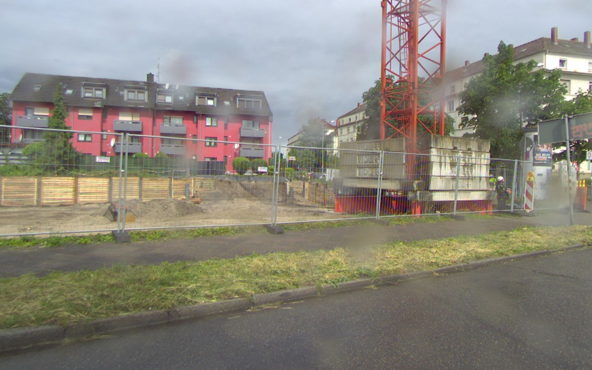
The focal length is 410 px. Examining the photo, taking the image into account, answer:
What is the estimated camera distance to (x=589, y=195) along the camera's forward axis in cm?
3169

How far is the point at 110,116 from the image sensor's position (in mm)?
53008

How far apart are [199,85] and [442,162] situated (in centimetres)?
5223

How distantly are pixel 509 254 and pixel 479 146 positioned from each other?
1073 centimetres

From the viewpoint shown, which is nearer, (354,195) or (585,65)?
(354,195)

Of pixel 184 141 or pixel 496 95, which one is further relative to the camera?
pixel 184 141

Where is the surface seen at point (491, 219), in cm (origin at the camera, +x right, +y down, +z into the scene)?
(575, 97, 1245)

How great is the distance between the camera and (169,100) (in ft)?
184

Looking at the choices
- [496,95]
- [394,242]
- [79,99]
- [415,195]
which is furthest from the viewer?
[79,99]

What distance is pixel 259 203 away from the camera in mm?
38438

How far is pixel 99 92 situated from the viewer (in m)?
52.7

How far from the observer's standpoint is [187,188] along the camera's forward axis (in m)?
44.4

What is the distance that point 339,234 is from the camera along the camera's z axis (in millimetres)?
8978

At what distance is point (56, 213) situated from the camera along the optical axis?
28340 millimetres

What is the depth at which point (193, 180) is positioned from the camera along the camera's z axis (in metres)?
44.9

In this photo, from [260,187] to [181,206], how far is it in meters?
18.9

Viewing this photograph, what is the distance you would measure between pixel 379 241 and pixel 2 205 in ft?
115

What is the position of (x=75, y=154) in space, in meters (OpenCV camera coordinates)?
(-23.10, -3.08, 41.64)

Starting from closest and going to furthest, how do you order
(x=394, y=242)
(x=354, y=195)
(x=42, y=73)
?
(x=394, y=242) < (x=354, y=195) < (x=42, y=73)

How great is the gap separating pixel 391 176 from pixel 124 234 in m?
11.5

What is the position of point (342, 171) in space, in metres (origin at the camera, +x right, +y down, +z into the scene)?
(2.13, -0.60, 18.86)

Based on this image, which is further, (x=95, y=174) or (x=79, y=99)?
(x=79, y=99)

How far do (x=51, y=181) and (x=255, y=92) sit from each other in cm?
3135
